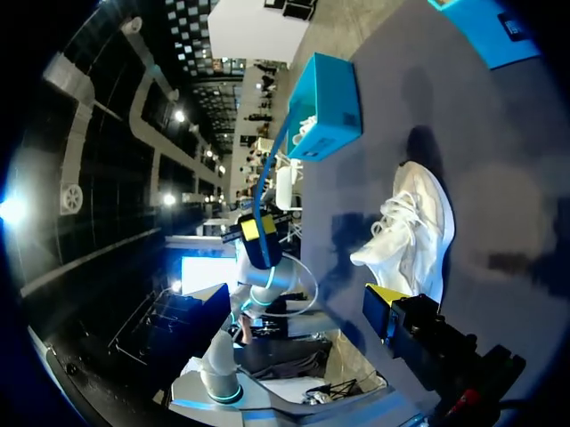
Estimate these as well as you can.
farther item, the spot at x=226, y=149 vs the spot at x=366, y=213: spot at x=226, y=149
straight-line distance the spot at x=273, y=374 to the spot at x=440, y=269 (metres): 3.25
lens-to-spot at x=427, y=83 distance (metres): 0.22
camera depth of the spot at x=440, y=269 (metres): 0.23
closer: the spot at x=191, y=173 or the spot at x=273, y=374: spot at x=273, y=374
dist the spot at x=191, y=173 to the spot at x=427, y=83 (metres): 8.26
